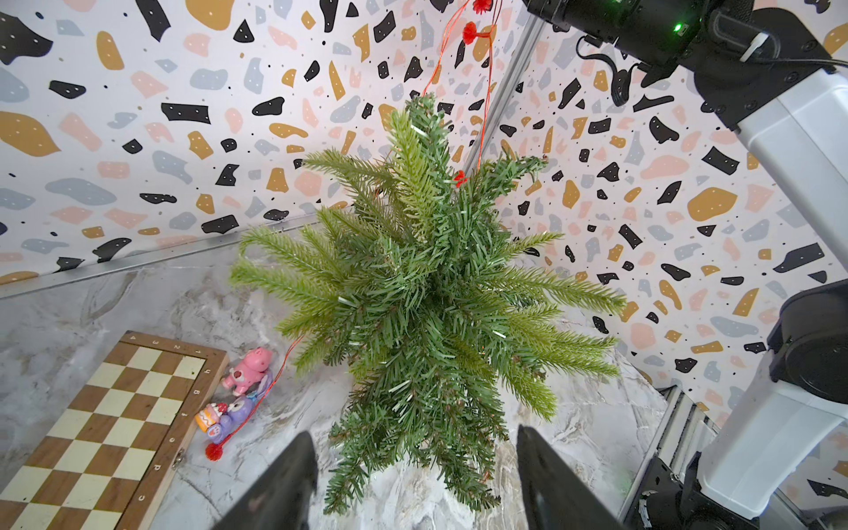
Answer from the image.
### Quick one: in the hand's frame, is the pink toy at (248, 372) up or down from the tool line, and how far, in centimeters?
Down 20.1 cm.

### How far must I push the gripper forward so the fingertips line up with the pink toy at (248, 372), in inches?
9.4 in.

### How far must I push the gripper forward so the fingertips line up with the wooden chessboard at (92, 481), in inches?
4.5 in.

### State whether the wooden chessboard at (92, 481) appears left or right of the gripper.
Left.

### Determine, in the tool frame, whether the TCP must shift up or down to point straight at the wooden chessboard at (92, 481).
Down.

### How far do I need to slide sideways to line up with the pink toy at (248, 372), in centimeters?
Left 22.8 cm.

